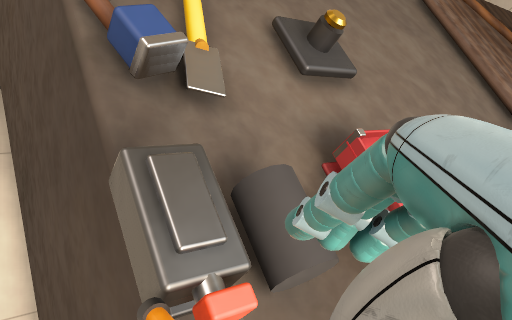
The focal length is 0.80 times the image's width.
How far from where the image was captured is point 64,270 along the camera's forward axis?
66.4 centimetres

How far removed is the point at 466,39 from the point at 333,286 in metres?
0.962

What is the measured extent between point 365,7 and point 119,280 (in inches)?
34.92

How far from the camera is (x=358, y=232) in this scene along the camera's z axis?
0.782 ft

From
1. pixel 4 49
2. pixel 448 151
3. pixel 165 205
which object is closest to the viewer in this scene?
pixel 448 151

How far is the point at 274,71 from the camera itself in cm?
67.3

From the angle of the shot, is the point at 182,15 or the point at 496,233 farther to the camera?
the point at 182,15

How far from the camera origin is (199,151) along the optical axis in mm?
383

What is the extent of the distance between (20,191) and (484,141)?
113.9 cm

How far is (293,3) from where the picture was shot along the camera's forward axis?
85.4cm

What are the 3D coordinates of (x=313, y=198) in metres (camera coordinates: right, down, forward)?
(0.028, 0.019, 0.201)

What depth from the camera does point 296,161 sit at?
0.568m

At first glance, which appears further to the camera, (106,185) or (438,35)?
(438,35)

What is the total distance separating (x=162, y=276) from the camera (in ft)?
0.978

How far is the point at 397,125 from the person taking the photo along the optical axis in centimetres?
14.5

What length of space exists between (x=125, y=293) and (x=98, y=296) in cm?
10.9

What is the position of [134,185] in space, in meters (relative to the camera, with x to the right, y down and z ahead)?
(-0.097, 0.020, 0.331)

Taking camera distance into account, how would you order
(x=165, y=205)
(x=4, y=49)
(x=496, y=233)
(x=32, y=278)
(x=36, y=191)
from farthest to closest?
(x=4, y=49), (x=32, y=278), (x=36, y=191), (x=165, y=205), (x=496, y=233)

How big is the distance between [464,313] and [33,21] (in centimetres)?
83.1

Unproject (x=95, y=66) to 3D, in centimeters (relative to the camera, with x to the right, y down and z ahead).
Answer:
(-19.3, -11.3, 49.8)

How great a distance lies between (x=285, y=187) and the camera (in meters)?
0.420

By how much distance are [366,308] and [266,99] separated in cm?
54.4

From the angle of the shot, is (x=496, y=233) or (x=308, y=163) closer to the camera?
(x=496, y=233)
